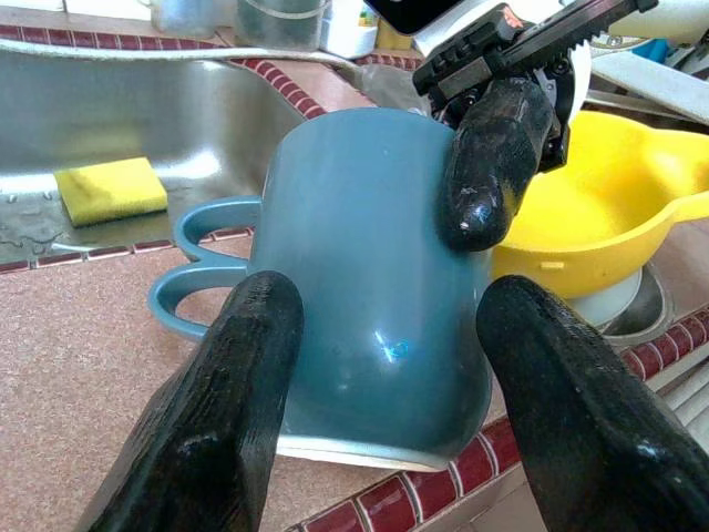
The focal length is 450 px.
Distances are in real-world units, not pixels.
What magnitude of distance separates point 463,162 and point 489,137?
0.01m

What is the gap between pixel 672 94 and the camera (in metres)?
0.59

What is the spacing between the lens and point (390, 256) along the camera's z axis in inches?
4.51

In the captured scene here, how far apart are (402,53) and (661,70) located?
35.4 centimetres

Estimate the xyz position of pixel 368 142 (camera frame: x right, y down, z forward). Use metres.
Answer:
(0.003, -0.035, 0.130)

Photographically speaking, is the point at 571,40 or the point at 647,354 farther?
the point at 647,354

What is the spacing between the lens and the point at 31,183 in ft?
1.47

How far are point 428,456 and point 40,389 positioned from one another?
0.430ft

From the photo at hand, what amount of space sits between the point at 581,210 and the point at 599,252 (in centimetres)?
8.6

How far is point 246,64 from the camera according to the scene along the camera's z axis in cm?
47.4

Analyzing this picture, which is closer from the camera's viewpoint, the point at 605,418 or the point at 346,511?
the point at 605,418

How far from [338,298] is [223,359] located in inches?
1.75

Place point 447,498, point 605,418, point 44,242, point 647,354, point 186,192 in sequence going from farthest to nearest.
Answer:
point 186,192 > point 44,242 > point 647,354 > point 447,498 > point 605,418

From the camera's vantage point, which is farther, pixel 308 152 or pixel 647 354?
pixel 647 354

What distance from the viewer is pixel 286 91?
43.8 centimetres

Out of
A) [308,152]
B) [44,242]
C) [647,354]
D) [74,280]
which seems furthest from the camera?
[44,242]

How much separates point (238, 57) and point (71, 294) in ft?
1.22

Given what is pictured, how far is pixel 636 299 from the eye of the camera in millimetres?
228

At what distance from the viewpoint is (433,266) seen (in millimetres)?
115

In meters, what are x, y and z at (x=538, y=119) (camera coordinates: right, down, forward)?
(0.058, -0.046, 0.141)

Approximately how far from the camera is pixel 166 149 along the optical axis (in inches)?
19.85

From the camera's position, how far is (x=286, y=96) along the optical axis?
43.4cm

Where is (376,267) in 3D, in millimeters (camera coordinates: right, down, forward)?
(5, 1, 113)
